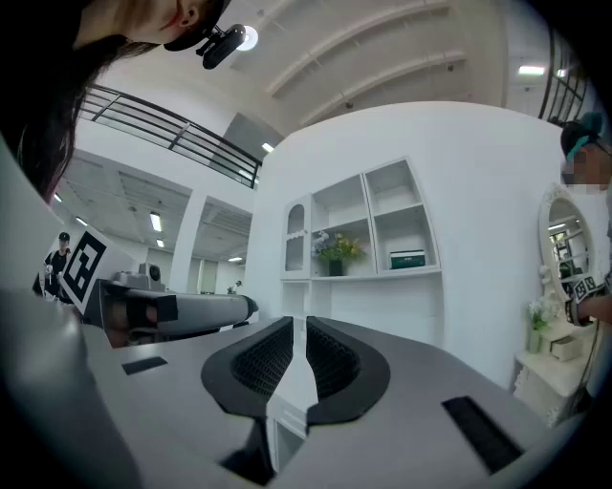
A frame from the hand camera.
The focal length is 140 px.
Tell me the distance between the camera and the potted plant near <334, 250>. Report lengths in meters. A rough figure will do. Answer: 0.9
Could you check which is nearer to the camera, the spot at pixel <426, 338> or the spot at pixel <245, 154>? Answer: spot at pixel <426, 338>
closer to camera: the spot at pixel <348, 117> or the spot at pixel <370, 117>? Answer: spot at pixel <370, 117>
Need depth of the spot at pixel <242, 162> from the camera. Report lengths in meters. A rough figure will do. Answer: 2.7
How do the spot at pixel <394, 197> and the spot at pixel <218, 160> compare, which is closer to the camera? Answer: spot at pixel <394, 197>
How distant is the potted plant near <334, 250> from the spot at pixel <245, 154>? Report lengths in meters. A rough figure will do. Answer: 3.0
